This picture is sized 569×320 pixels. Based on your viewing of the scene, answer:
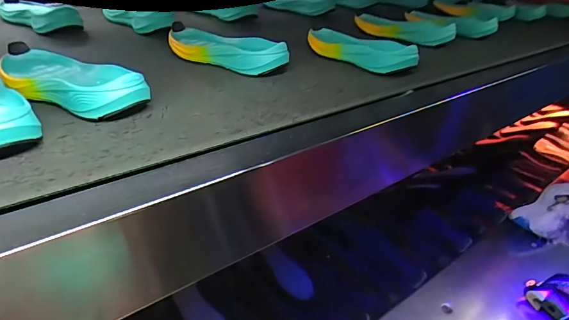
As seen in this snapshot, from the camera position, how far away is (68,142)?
36.0 centimetres

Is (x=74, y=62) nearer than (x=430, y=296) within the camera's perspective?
Yes

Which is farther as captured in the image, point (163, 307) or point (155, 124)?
point (163, 307)

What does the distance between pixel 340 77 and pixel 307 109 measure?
0.138 m

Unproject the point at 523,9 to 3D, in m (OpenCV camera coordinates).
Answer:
(0.637, -0.402, 1.080)

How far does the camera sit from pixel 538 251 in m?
0.941

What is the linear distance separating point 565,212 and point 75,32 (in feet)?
3.716

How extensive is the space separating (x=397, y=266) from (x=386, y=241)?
6.3cm

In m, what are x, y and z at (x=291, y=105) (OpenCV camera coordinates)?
(0.008, -0.063, 0.464)

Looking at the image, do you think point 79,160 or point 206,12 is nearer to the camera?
point 79,160

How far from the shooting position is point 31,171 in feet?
1.032

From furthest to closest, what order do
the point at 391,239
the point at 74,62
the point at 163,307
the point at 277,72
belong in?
the point at 391,239 → the point at 163,307 → the point at 277,72 → the point at 74,62

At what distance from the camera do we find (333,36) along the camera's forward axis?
2.170 feet

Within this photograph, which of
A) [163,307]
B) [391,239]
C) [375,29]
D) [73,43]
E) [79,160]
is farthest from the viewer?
[391,239]

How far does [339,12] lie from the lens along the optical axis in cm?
97.4

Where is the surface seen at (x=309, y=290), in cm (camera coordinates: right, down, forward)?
(4.8, 25.3, 78.5)

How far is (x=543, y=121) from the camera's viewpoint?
156.7 cm

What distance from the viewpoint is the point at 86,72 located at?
478mm

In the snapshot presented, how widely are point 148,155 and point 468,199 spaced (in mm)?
1132

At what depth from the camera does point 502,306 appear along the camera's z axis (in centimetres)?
77.9

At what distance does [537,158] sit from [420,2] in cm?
68.6

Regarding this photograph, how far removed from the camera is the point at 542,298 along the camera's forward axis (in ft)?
2.449

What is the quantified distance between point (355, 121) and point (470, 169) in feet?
3.089
